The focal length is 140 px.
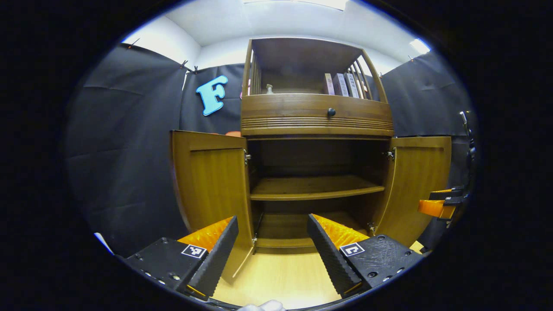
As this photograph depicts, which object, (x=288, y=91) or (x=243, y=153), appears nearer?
(x=243, y=153)

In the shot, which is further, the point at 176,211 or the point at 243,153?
the point at 176,211

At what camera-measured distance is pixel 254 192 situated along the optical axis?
1.510ft

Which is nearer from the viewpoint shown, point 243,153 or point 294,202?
point 243,153

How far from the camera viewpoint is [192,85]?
2.560 ft

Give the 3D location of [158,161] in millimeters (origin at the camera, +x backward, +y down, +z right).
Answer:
(-605, 30, -683)

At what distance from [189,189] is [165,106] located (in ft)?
2.767

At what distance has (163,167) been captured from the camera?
0.633m

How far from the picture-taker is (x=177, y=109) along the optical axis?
0.723m

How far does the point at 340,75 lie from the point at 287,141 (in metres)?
0.494

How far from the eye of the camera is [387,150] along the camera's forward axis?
0.369m

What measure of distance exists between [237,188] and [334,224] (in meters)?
0.283

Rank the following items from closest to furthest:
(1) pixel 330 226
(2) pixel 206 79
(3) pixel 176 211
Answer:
(1) pixel 330 226 < (3) pixel 176 211 < (2) pixel 206 79

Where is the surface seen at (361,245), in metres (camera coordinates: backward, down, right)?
(-0.063, 0.070, 0.061)

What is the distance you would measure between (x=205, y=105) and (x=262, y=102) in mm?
650

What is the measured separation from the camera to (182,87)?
0.722 metres

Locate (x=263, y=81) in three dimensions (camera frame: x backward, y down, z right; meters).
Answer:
(-0.685, -0.493, -0.064)

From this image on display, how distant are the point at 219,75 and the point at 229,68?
0.325ft

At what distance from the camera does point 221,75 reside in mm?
786

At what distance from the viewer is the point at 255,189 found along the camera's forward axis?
19.32 inches

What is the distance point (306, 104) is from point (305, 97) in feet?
0.079

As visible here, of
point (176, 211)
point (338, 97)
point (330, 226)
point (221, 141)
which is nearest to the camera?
point (330, 226)

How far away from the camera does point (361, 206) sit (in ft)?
1.767
